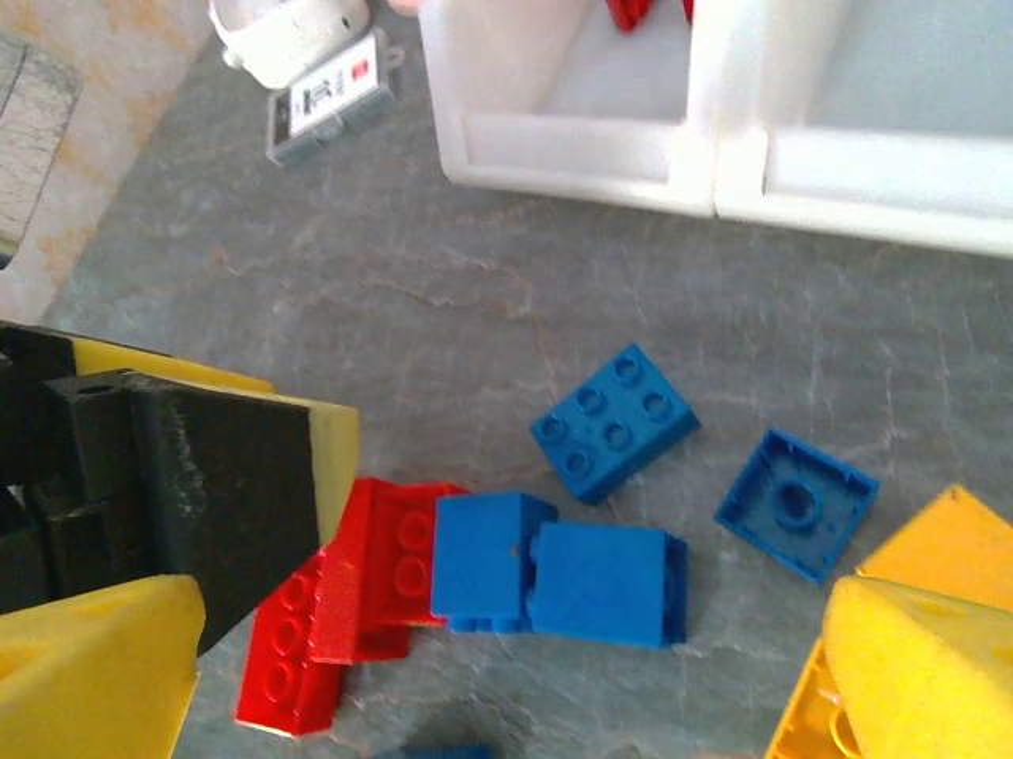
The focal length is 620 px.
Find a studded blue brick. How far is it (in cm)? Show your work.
Pixel: (616, 421)
Opposite edges: (554, 469), (670, 381)
Size in pixels = sqrt((670 - 554)**2 + (469 - 381)**2) = 146 px
Actual size ~ 4.8 cm
Distance from the camera = focal length * actual size / size in pixels = 620 * 4.8 / 146 = 20.4 cm
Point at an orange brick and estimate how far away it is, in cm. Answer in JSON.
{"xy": [952, 547], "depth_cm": 14.3}
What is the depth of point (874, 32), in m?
0.229
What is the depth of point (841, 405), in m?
0.193
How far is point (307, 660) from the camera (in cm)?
22.4
